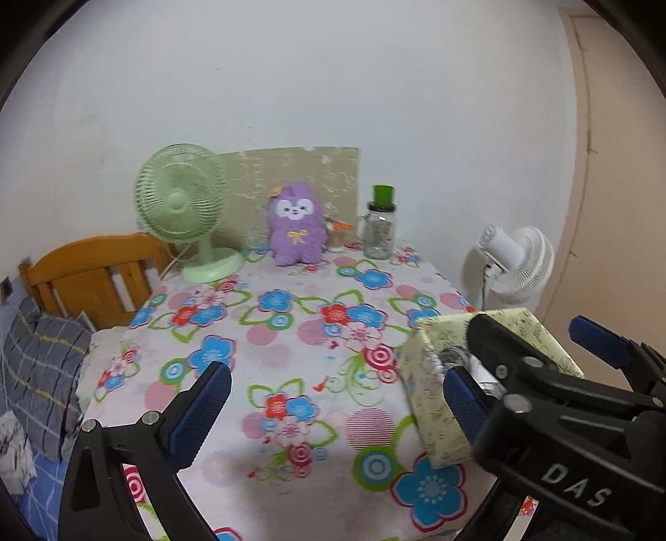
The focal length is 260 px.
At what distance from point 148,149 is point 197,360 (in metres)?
0.615

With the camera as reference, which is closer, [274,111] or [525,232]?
[274,111]

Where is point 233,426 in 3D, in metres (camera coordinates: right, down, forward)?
(-0.124, 0.163, 0.261)

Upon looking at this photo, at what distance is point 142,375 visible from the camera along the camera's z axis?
0.997 ft

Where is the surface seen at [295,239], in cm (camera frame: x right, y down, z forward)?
(-9.5, -12.2, 59.5)

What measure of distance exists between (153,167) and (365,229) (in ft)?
1.709

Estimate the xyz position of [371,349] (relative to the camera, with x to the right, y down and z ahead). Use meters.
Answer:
(0.055, 0.090, 0.381)

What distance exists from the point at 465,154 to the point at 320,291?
0.654 meters

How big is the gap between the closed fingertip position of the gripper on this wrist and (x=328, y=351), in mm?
254

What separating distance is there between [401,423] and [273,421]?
0.500 ft

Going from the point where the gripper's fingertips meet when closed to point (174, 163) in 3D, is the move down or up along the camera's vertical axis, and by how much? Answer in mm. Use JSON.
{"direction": "up", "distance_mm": 275}

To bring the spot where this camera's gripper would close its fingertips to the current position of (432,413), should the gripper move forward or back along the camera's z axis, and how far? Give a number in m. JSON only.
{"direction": "forward", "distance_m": 0.093}

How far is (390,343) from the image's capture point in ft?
1.290

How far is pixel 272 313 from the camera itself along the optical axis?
1.495 ft

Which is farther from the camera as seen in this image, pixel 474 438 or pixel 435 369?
pixel 435 369

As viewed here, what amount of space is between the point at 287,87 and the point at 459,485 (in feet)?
2.764

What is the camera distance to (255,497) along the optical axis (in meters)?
0.188

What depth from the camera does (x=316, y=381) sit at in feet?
1.078

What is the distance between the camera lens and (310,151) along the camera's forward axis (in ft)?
2.012

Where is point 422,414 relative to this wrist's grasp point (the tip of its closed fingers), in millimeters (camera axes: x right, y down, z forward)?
(95, 101, 116)

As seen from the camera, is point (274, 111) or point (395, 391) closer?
point (395, 391)

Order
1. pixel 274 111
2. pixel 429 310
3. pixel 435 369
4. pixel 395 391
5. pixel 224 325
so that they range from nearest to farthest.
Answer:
pixel 435 369 → pixel 395 391 → pixel 224 325 → pixel 429 310 → pixel 274 111

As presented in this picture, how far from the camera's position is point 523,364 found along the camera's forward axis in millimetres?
62

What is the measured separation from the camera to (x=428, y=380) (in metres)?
0.237

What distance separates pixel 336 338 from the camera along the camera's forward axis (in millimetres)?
402

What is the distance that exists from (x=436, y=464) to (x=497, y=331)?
8.05 inches

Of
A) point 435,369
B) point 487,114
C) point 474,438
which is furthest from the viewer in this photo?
point 487,114
